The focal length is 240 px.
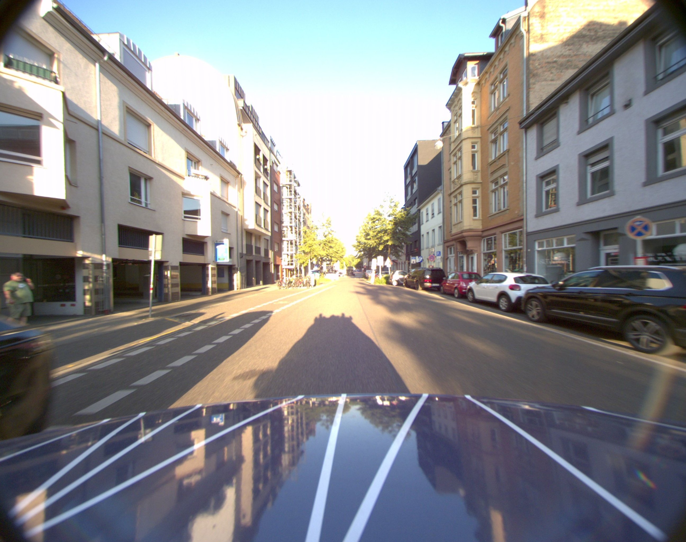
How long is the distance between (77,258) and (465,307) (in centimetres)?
1548

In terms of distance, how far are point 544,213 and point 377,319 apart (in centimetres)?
1145

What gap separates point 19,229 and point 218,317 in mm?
7051

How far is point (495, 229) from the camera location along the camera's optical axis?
1653cm

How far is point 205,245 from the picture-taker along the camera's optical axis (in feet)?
55.4

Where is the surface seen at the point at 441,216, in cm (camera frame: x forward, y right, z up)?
(2631, 1059, 630)

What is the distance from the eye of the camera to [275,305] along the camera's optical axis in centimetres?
1242

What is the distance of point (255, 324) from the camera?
8.25 m

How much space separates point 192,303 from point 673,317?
677 inches

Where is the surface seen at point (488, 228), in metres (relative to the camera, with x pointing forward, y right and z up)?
(17.17, 10.27, 3.21)

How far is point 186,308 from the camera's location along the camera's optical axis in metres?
12.1

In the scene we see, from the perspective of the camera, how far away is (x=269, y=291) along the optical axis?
826 inches

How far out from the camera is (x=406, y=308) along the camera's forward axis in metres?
10.3

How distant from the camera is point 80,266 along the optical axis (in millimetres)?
9495

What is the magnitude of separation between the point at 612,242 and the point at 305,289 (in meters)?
19.4

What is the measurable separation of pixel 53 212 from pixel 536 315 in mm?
15876

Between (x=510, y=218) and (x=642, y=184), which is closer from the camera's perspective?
(x=642, y=184)

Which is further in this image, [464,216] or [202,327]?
[464,216]

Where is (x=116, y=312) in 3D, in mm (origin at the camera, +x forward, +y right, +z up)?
(10623, -10028, -1733)

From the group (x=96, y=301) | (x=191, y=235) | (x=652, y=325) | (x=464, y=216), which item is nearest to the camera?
(x=652, y=325)

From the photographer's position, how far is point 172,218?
13624mm

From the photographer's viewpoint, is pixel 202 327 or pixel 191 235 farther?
pixel 191 235

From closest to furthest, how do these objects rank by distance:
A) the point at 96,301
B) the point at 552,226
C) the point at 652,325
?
the point at 652,325, the point at 96,301, the point at 552,226
